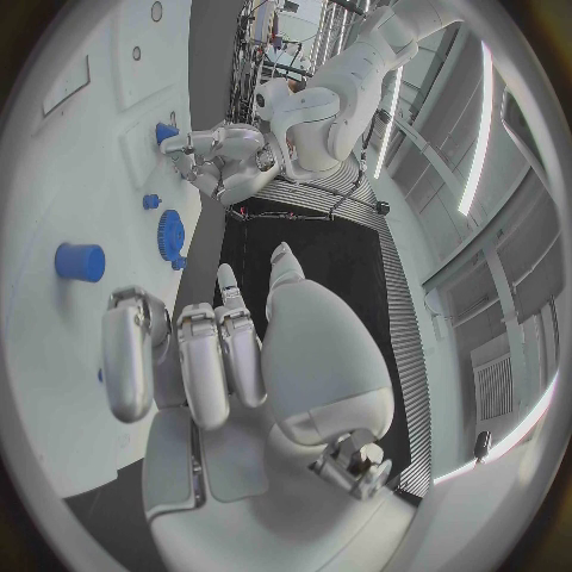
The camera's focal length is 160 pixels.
How far is the blue gear at pixel (171, 235) from where the picture was taken in millimeters?
=> 191 mm
How much distance separates the camera from the spot at pixel (165, 292) in millimeters?
=> 209 mm
I want to know how far the blue gear at pixel (171, 235) is from the spot at pixel (157, 138). Report lengths in millimeters.
=> 105 mm
Estimate how far from the lens the spot at pixel (169, 205) is. Report lengths in millimeters.
=> 198 mm
What's the depth of the spot at pixel (157, 138) in this frame in millimeters?
=> 125 mm
please estimate depth for the spot at pixel (159, 240)
Report lengths in millimeters.
=> 177 mm
distance the spot at pixel (169, 205) and the spot at pixel (159, 240)
Report lengths in millimeters.
=> 52 mm
